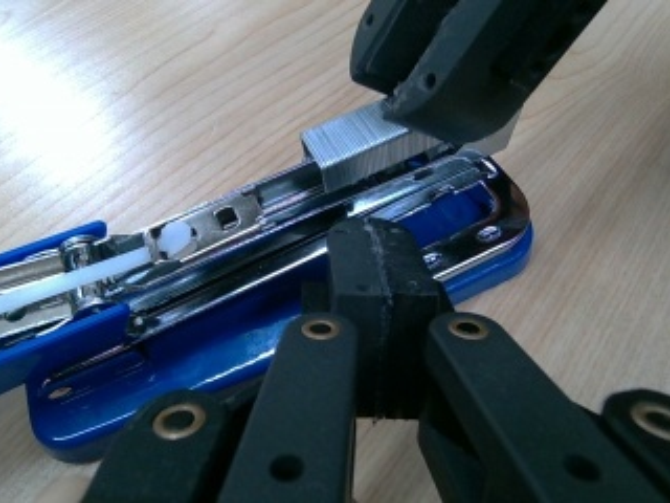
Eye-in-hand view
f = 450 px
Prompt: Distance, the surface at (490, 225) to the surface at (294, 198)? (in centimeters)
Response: 5.0 cm.

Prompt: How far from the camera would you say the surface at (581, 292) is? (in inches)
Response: 4.8 in.

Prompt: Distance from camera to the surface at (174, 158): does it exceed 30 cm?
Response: No.

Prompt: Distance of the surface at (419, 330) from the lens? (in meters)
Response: 0.063 m.

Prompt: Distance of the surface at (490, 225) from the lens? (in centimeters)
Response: 11.5 cm.

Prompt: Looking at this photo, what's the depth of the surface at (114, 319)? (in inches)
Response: 3.4 in.

